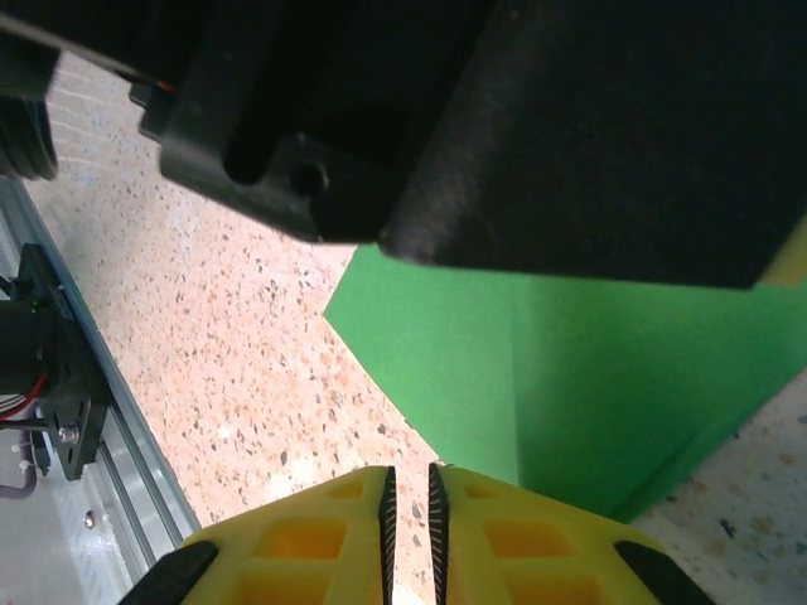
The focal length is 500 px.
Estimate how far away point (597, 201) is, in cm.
4.1
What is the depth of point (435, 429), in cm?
12.5
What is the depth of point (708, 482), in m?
0.085
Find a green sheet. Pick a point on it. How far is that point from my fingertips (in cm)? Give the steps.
Where the fingertips would meet: pixel (412, 490), depth: about 9.3 cm
Green sheet: pixel (581, 391), depth: about 10.1 cm
Forward = object depth - fingertip depth = 10.1 - 9.3 = 0.8 cm
Right of the fingertips: about 3.5 cm
Down from the fingertips: about -1.7 cm
Straight-line distance = sqrt(forward^2 + right^2 + down^2) = sqrt(0.8^2 + 3.5^2 + (-1.7)^2) = 4.0 cm
